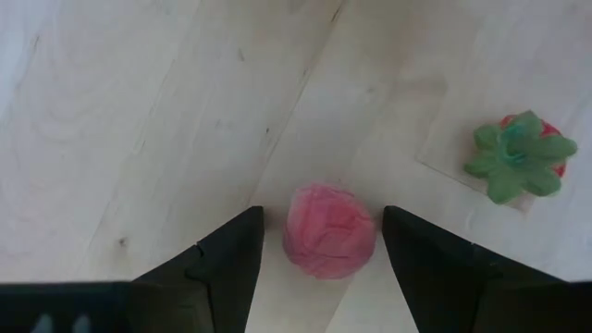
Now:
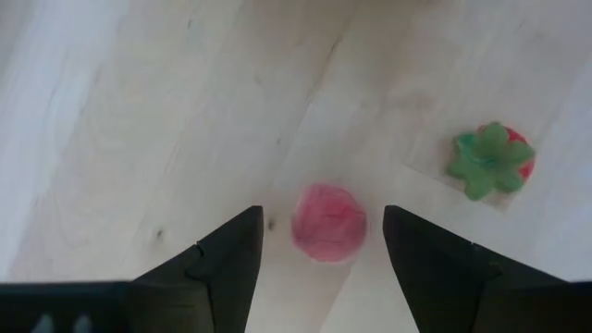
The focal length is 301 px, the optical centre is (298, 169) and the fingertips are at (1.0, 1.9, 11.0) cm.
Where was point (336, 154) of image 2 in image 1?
[334, 148]
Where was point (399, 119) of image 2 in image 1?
[409, 104]
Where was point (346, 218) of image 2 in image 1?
[349, 227]
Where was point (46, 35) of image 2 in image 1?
out of view
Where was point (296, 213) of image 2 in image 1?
[290, 220]
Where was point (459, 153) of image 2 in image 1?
[480, 147]
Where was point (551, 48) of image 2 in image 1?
out of view
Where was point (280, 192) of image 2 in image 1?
[268, 196]
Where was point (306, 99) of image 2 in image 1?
[300, 81]
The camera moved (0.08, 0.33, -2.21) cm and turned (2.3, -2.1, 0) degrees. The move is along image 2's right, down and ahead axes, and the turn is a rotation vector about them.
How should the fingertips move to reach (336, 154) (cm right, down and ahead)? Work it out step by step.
Same point in image 1: (334, 148)
Lens distortion: small
Without the rotation = (334, 148) rotated by (-2.3, 2.1, 0) degrees = (345, 160)
Disparity in x = 345 - 336 = 9 px, too small to triangulate
Depth by eye: about 12.9 cm
Right of the camera = (x - centre x) * depth / focal length = (336 - 298) * 12.9 / 301 = 1.6 cm
Down from the camera = (y - centre y) * depth / focal length = (154 - 169) * 12.9 / 301 = -0.6 cm
Offset = (right, down, depth) - fingertips = (1.6, -0.6, 12.9) - (1.0, 1.9, 11.0) = (0.6, -2.5, 1.9) cm
Between the fingers? no
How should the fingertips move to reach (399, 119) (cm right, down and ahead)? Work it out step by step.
Same point in image 1: (409, 104)
Lens distortion: small
Without the rotation = (409, 104) rotated by (-2.3, 2.1, 0) degrees = (421, 116)
Disparity in x = 421 - 399 = 22 px
Pixels from centre = 421 - 298 = 123 px
Depth = (focal length * move right - pixels from centre * move ahead) / disparity = (301 * 0.08 - 123 * (-2.21)) / 22 = (24.08 - (-271.83)) / 22 = 295.91 / 22 = 13.5 cm
Right of the camera = (x - centre x) * depth / focal length = (399 - 298) * 13.5 / 301 = 4.5 cm
Down from the camera = (y - centre y) * depth / focal length = (119 - 169) * 13.5 / 301 = -2.2 cm
Offset = (right, down, depth) - fingertips = (4.5, -2.2, 13.5) - (1.0, 1.9, 11.0) = (3.5, -4.1, 2.5) cm
Between the fingers? no
